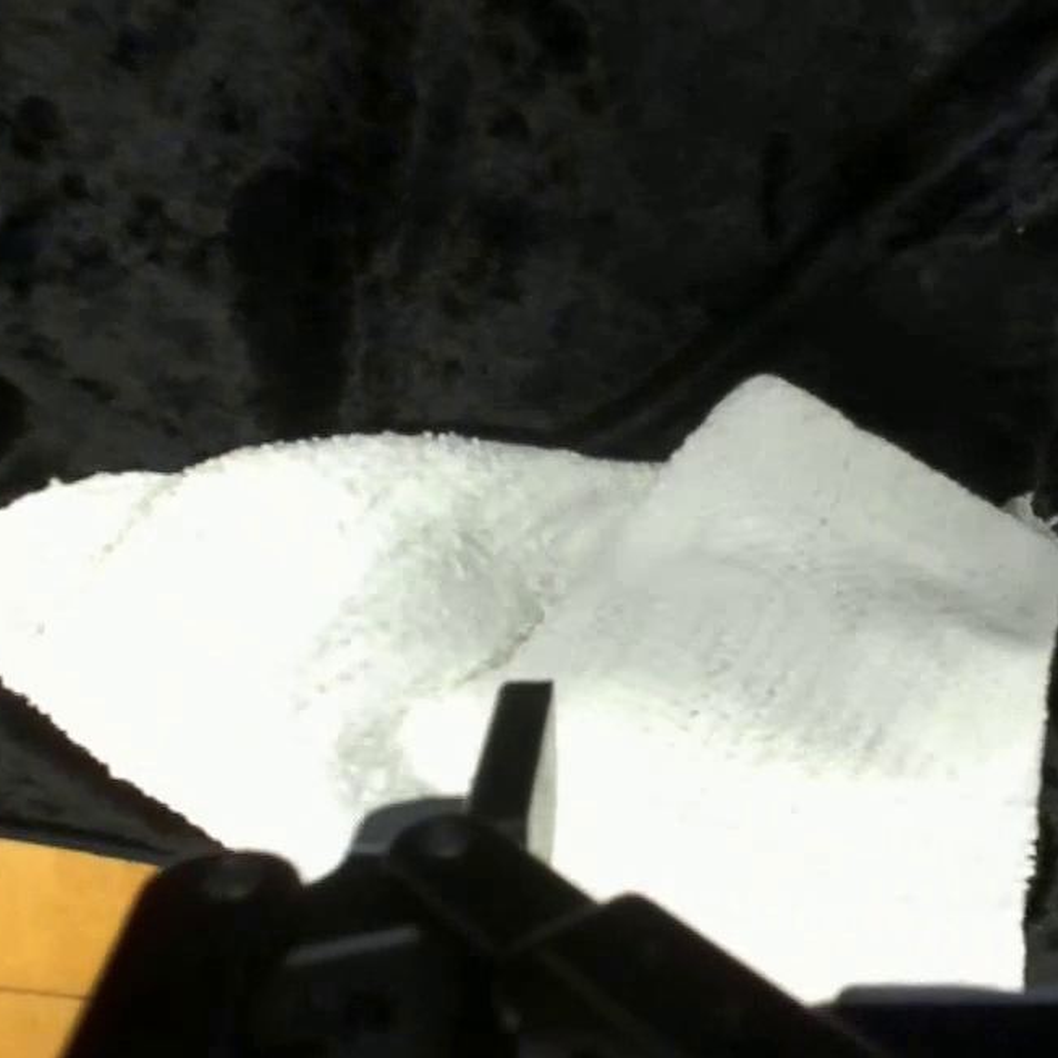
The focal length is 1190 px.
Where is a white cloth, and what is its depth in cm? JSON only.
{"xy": [264, 617], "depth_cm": 20.8}
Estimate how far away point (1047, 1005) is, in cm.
9.5
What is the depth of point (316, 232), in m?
0.21
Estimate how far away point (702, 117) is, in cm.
20.0
